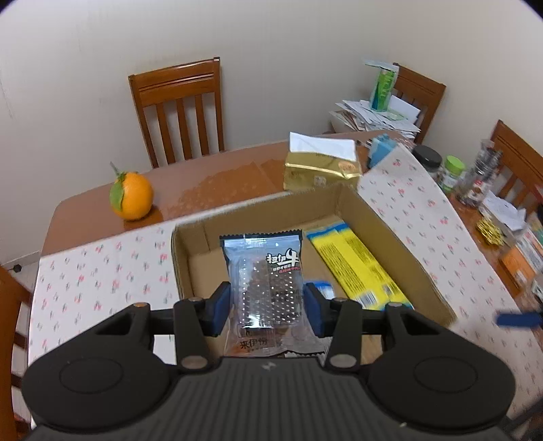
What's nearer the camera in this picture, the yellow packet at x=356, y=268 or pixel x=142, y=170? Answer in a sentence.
That would be the yellow packet at x=356, y=268.

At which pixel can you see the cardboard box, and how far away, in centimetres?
x=400, y=248, 27.4 cm

